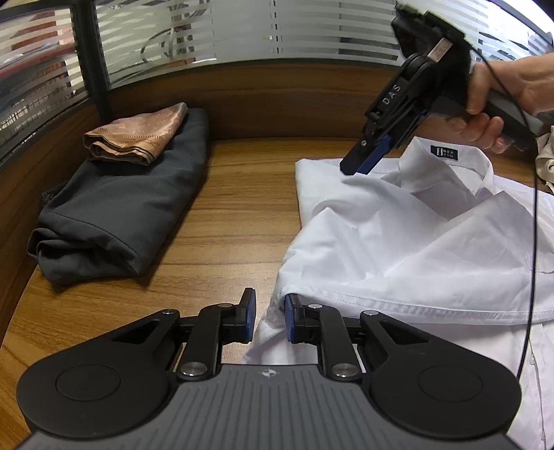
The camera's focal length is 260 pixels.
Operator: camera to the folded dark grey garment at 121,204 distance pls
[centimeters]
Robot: 22.6 cm
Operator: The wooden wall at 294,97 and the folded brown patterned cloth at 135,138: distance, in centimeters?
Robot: 24.7 cm
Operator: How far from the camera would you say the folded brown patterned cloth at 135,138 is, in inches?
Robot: 11.1 in
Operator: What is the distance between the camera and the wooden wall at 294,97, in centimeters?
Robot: 37.0 cm
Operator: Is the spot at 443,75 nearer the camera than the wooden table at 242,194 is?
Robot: yes
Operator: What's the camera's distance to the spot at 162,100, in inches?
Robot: 14.5 in
